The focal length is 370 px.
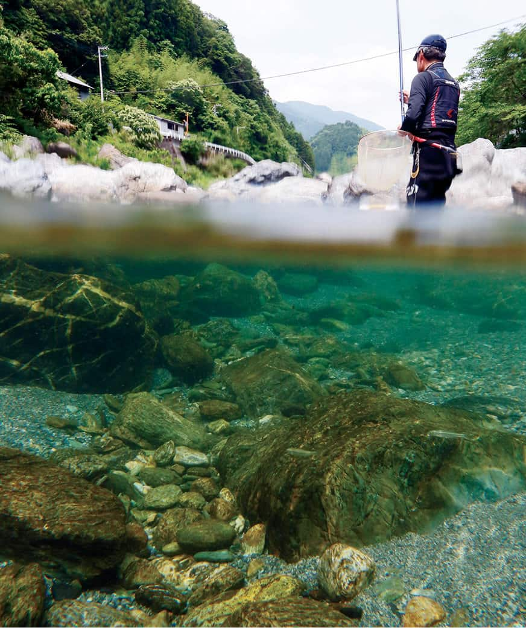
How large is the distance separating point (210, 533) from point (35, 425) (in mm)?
3396

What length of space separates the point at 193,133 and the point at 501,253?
28.8m

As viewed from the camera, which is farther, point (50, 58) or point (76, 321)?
point (50, 58)

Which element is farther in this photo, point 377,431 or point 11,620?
point 377,431

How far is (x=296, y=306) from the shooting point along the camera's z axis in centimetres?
1041

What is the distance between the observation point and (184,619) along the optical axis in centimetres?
255

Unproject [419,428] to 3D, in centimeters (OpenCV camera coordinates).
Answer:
(155, 113, 362)

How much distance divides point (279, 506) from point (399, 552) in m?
1.05

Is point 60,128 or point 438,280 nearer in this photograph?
point 438,280

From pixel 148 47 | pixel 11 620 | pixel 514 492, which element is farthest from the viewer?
pixel 148 47

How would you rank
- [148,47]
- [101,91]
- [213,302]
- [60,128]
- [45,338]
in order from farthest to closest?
[148,47] → [101,91] → [60,128] → [213,302] → [45,338]

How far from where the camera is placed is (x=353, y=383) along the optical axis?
6.89 metres

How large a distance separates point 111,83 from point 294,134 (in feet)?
68.6

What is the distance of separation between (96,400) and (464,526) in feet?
17.9

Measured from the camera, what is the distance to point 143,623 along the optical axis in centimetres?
259

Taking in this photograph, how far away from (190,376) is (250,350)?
1777mm

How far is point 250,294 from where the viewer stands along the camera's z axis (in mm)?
9336

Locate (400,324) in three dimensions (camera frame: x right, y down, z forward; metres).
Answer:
(3.84, 0.30, 10.20)

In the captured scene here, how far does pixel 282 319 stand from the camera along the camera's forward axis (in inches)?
396

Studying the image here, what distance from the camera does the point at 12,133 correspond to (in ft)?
59.1

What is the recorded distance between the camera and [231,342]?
8492 mm

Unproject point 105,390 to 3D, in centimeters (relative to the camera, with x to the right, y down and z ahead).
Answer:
(-275, 133, 638)

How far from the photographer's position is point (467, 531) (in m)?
3.15
